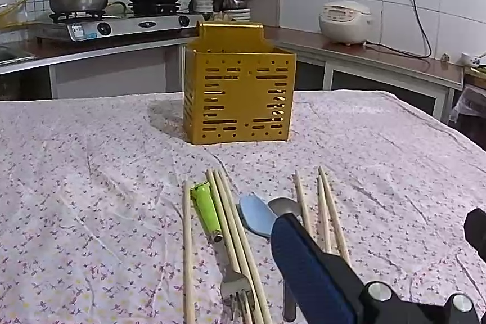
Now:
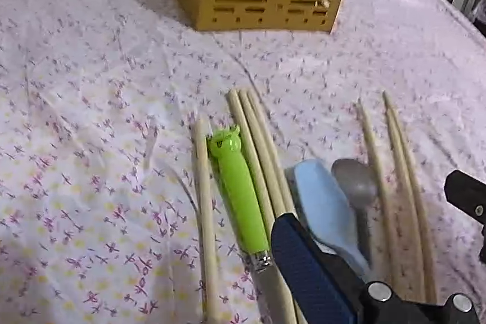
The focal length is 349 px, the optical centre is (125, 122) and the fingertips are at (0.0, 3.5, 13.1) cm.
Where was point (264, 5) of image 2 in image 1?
[235, 125]
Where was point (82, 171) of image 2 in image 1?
[121, 202]
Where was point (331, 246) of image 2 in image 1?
[260, 233]
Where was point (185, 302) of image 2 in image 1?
[172, 253]
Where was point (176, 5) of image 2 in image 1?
[182, 130]
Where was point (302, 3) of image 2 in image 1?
[262, 121]
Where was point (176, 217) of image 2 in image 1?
[171, 220]
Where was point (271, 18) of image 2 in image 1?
[241, 133]
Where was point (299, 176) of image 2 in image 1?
[242, 203]
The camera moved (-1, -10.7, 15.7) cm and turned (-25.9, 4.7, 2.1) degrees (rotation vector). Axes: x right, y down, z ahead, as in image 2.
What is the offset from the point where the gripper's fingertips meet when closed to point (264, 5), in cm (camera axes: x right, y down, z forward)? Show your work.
Match in image 1: (235, 125)
Lens distortion: too large to triangulate
Estimated depth ~ 27.6 cm
Right of the camera ~ 12.1 cm
Down from the camera ~ -10.2 cm
From the fingertips = (right, down, depth) - fingertips = (12.1, -10.2, 27.6) - (0.0, 3.5, 13.1) = (12.1, -13.7, 14.5) cm
Would closing now pinch that exact spot? no
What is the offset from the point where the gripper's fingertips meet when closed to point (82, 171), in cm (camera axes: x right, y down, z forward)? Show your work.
Match in image 1: (121, 202)
Lens distortion: small
With the camera's turn undone = (121, 202) rotated by (25.9, -4.7, -2.1) degrees = (92, 42)
Shift in y = 42 - 171 = -129 px
Pixels from centre = 42 - 122 = -80 px
Depth = (focal length * move down - pixels from centre * move ahead) / shift = (349 * (-10.7) - (-80) * 15.7) / (-129) = (-3734.3 - (-1256)) / (-129) = -2478.3 / (-129) = 19.2 cm
Right of the camera = (x - centre x) * depth / focal length = (82 - 125) * 19.2 / 349 = -2.4 cm
Down from the camera = (y - centre y) * depth / focal length = (171 - 122) * 19.2 / 349 = 2.7 cm
From the fingertips = (right, down, depth) - fingertips = (-2.4, 2.7, 19.2) - (0.0, 3.5, 13.1) = (-2.4, -0.8, 6.1) cm
Would closing now pinch that exact spot? no
